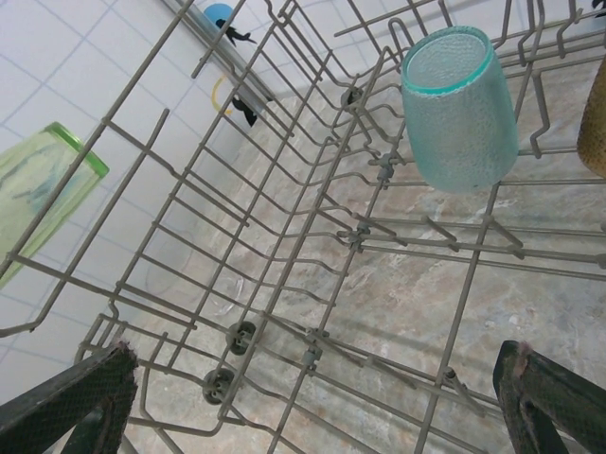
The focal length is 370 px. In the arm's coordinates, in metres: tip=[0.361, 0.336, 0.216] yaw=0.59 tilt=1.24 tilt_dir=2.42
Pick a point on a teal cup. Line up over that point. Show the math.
Teal cup: at (462, 104)
Where the gripper would land: below the image
Offset right in the image ≈ 0.055 m
Offset up in the image ≈ 0.163 m
Image right, in the arm's axes = (cos(yaw), sin(yaw)) = (cos(0.59), sin(0.59)) = (0.831, 0.556)
Image up, in the arm's axes = (-sin(yaw), cos(yaw)) = (-0.556, 0.831)
Move = offset right * image right + offset up * image up = 0.055 * (0.831, 0.556) + 0.163 * (-0.556, 0.831) = (-0.045, 0.166) m
New position = tip + move = (0.361, 0.336) + (-0.045, 0.166) = (0.316, 0.502) m
Length of the move = sqrt((-0.045)^2 + 0.166^2) = 0.172 m
Lined up already (within 0.02 m)? 0.172 >= 0.02, so no
